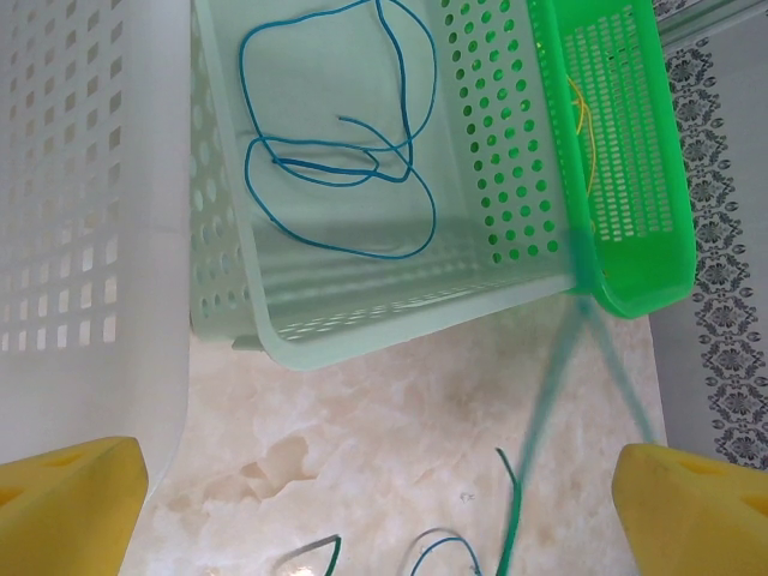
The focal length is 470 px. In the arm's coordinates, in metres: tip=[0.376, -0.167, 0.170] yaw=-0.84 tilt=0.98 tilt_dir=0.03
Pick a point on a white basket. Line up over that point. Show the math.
White basket: at (94, 71)
Where the gripper would land: (133, 429)
Gap right in the picture ≈ -0.049 m
Gap up in the picture ≈ 0.103 m
Picture right, in the arm's axes = (cos(yaw), sin(yaw)) = (cos(-0.84), sin(-0.84)) = (0.667, -0.745)
Picture up, in the arm's axes = (-sin(yaw), cos(yaw)) = (0.745, 0.667)
Move = gap right * picture right + gap up * picture up = -0.049 * (0.667, -0.745) + 0.103 * (0.745, 0.667) = (0.044, 0.105) m
New position = tip + move = (0.376, -0.167) + (0.044, 0.105) = (0.420, -0.062) m
Distance to move = sqrt(0.044^2 + 0.105^2) = 0.114 m
Lined up to begin with (within 0.02 m)? 0.114 >= 0.02, so no
